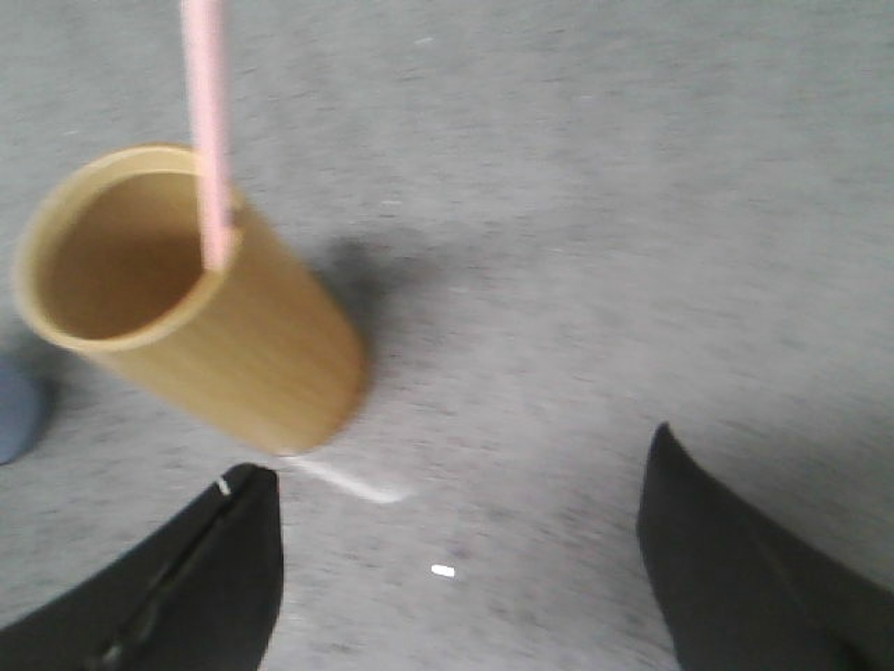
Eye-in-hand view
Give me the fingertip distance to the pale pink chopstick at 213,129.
127 mm.
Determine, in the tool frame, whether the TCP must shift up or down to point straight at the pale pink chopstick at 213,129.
Up.
